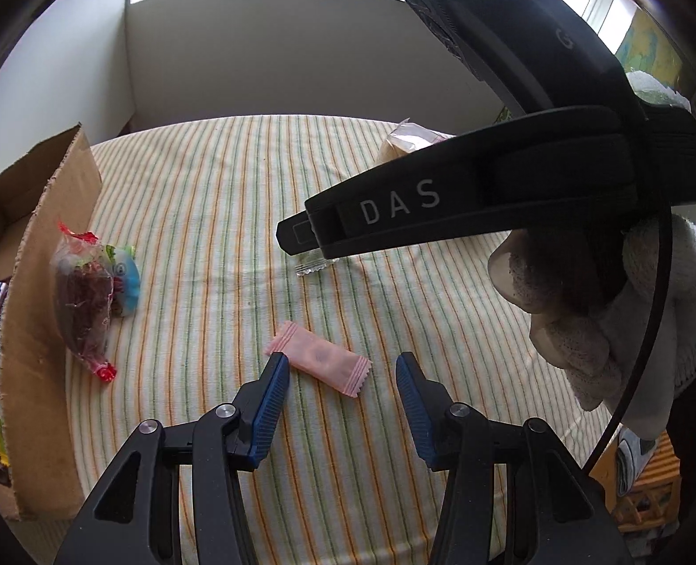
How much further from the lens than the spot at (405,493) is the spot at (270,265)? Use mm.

44

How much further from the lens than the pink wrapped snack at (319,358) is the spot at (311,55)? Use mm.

324

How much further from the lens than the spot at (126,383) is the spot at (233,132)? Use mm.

103

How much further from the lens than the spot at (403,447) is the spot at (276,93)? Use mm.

399

